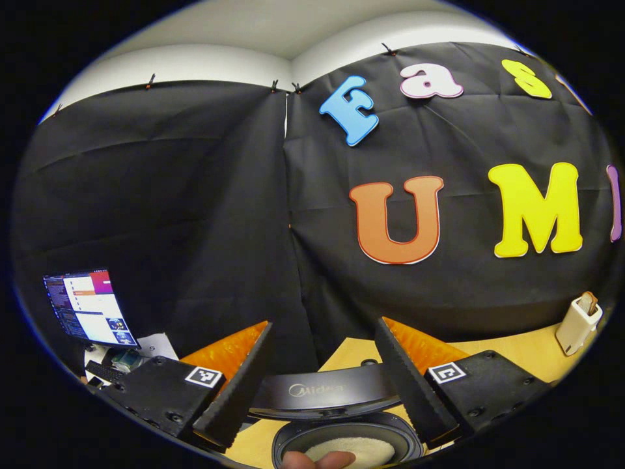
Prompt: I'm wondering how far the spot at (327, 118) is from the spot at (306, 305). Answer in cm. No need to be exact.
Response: 89 cm.

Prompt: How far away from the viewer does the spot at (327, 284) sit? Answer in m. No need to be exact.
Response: 0.76 m.

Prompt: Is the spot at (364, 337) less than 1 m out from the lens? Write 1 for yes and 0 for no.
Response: 1

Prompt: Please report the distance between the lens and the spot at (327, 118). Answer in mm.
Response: 707 mm.

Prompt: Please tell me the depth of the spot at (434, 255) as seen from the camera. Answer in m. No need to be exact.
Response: 0.52 m.

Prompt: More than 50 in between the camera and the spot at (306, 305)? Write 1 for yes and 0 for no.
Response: 0

